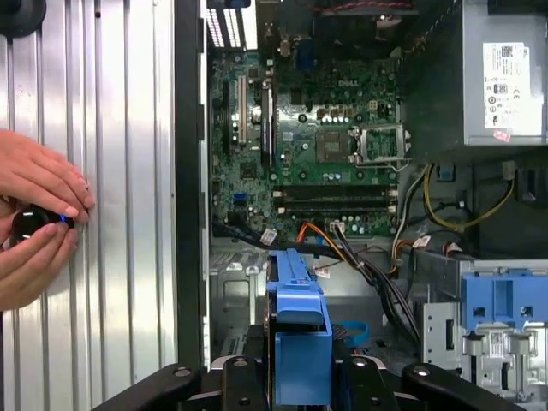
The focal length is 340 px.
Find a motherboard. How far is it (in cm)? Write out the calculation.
Location: (309, 145)
Edge pixels: (212, 145), (405, 145)
Apparent size = 405 - 212 = 193 px
Actual size ≈ 24.5 cm
Depth = focal length · actual size / apparent size = 340 · 24.5 / 193 = 43.2 cm
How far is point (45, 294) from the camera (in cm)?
46.3
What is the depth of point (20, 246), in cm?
38.7
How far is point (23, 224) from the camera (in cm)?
40.8
